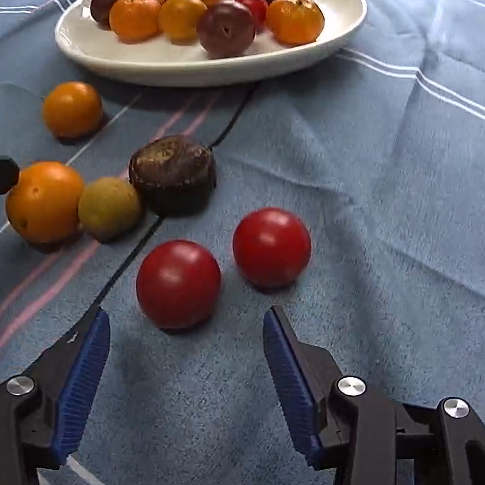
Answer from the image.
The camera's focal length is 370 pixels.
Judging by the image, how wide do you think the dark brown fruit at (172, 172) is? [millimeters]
38
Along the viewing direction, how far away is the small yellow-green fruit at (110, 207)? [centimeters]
15.7
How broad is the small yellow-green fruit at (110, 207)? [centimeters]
2.9
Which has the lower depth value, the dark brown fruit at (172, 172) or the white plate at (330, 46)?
dark brown fruit
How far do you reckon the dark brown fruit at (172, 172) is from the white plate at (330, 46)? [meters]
0.130
